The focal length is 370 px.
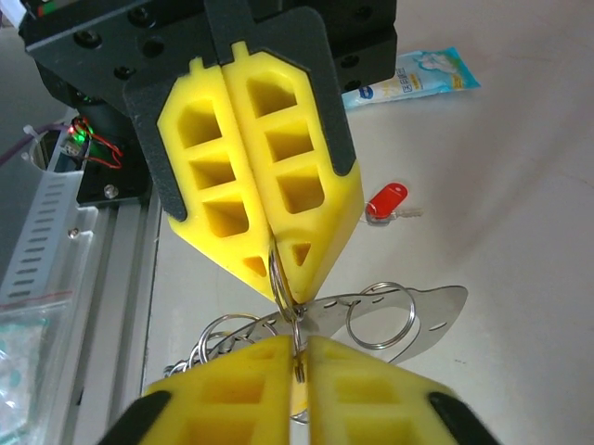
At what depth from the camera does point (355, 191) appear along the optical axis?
0.292ft

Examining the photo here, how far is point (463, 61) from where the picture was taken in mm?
443

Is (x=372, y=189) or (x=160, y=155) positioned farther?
(x=372, y=189)

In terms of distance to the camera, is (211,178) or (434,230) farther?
(434,230)

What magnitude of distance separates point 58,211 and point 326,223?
0.35 metres

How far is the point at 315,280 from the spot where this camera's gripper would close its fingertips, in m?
0.02

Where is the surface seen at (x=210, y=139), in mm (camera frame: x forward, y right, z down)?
(99, -23, -23)

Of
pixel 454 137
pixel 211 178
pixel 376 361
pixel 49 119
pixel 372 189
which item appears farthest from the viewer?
pixel 49 119

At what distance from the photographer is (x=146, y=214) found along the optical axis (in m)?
0.35

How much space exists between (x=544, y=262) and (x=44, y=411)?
395 mm

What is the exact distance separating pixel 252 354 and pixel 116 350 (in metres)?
0.24

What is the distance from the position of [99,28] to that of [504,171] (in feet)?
1.22

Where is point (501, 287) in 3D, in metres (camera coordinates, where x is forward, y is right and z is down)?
(0.290, 0.165, 0.052)

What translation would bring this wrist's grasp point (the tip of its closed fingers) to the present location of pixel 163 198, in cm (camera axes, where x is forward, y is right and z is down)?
(0.0, -3.5, -4.0)

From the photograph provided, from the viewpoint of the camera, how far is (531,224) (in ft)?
1.06

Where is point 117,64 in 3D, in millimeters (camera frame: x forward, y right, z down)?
(104, -51, -45)

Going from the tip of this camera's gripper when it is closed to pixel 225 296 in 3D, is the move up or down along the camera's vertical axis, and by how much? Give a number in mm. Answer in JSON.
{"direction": "down", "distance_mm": 26}

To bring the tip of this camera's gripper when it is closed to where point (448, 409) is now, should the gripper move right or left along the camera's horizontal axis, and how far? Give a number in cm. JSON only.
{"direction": "right", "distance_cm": 2.4}

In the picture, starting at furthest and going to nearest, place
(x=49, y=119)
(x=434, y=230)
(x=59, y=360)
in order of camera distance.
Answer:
1. (x=49, y=119)
2. (x=434, y=230)
3. (x=59, y=360)

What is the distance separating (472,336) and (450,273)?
0.05 meters

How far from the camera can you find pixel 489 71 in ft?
1.49

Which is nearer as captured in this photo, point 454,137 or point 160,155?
point 160,155

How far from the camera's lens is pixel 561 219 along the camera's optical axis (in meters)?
0.33

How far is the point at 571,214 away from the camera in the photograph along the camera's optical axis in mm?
327

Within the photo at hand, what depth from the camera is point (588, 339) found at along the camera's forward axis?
0.26 m

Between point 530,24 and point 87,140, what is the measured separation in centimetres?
60.1

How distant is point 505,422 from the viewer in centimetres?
23.6
